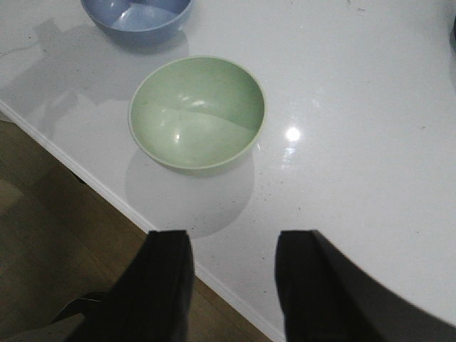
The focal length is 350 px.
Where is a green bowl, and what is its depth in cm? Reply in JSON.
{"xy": [197, 113], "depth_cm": 40.8}
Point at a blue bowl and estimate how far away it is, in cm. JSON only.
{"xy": [143, 23], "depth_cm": 47.7}
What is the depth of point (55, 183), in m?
1.207
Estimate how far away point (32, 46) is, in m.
0.468
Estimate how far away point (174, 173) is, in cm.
37.3
